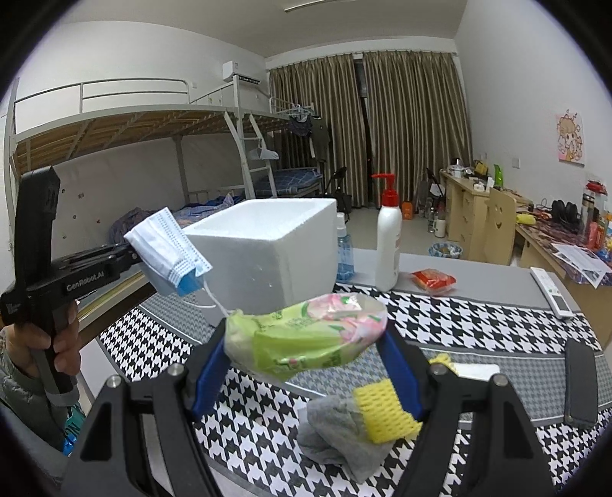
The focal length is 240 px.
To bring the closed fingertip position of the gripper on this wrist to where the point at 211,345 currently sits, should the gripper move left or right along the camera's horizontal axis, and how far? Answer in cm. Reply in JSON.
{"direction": "left", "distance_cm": 3.9}

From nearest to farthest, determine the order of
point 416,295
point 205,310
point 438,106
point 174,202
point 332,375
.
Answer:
point 332,375 < point 205,310 < point 416,295 < point 174,202 < point 438,106

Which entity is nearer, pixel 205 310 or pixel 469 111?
pixel 205 310

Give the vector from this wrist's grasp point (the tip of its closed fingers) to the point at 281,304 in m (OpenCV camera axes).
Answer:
(-0.028, 0.011, 0.119)

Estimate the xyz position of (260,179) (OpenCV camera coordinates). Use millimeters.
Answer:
(-727, -1283, 3498)

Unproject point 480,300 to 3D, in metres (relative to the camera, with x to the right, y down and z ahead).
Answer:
(0.308, 0.071, 0.327)

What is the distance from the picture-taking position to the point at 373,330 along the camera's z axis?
94 mm

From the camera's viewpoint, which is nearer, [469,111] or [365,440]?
[365,440]

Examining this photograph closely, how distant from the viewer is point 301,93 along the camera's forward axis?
3272 mm

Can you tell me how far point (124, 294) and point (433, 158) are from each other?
157.44 inches

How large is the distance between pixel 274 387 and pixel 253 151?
2187mm

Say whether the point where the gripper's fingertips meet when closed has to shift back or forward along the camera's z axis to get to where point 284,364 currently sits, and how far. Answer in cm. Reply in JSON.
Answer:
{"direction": "back", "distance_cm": 5.1}

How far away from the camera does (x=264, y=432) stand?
18.7 centimetres

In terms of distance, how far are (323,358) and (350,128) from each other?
3.939 m

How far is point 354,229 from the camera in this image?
2.902 m

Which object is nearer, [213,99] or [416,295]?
[416,295]

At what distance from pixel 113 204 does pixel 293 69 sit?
3.584 m

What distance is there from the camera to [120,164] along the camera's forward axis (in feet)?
5.274

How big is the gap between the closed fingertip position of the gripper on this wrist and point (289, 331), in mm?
45

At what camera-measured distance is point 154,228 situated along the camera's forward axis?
170mm

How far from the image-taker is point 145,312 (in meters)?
0.384

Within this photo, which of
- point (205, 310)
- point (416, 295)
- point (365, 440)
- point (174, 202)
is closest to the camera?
point (365, 440)

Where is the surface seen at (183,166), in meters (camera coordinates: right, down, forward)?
(-1.444, -1.101, 2.315)

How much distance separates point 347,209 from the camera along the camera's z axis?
11.160 ft

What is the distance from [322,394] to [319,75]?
4.282 meters

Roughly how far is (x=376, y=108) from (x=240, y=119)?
2.350 meters

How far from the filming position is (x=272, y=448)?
0.170 m
